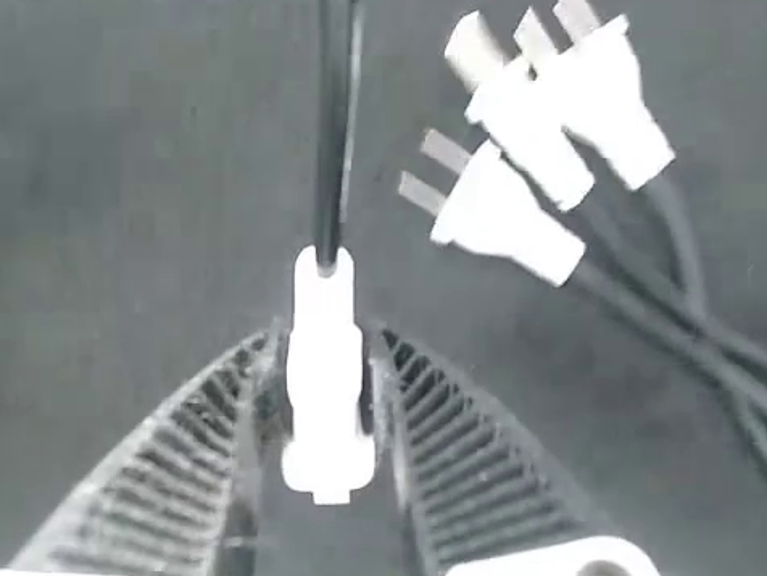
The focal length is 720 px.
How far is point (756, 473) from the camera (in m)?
0.201
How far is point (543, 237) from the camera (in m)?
0.192
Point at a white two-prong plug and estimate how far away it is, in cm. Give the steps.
Position in the image: (492, 217)
Opposite edges: (478, 254), (510, 166)
Size in pixels = sqrt((510 - 478)^2 + (254 - 166)^2) = 94 px
Physical size: about 2.4 cm
Depth = focal length * physical size / size in pixels = 720 * 2.4 / 94 = 18.4 cm
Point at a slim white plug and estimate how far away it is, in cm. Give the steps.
Position in the image: (327, 455)
Opposite edges: (328, 276), (328, 504)
Size in pixels = 504 - 276 = 228 px
Physical size: about 3.8 cm
Depth = focal length * physical size / size in pixels = 720 * 3.8 / 228 = 12.0 cm
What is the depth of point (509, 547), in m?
0.084
